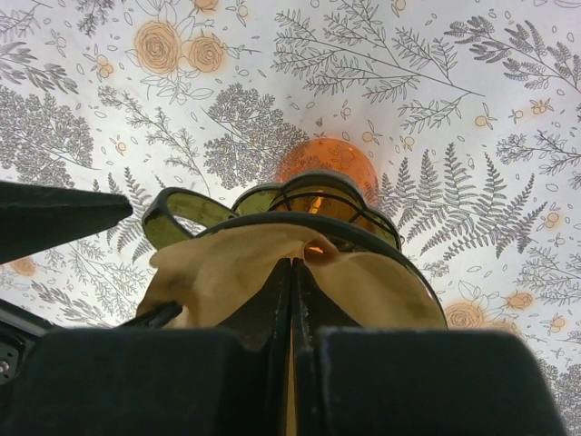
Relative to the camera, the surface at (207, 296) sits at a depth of 5 inches.
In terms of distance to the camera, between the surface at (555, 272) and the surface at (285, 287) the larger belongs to the surface at (555, 272).
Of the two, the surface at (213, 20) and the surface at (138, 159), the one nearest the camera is the surface at (213, 20).
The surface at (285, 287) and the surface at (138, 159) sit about 11 inches from each other.
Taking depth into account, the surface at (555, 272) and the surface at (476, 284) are 3 inches apart.
